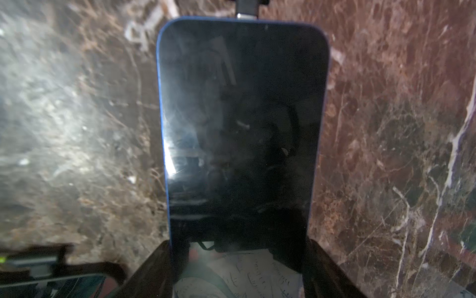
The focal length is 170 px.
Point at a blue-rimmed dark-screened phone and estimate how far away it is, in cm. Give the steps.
Position in the image: (252, 165)
Edge pixels: (163, 157), (315, 157)
Apparent span = 315 - 163 = 152 px
Physical span ≈ 6.8 cm
Distance from the camera = focal length · physical span / apparent span = 170 · 6.8 / 152 = 7.6 cm
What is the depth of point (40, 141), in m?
0.076
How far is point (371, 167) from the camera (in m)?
0.142
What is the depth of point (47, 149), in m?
0.078
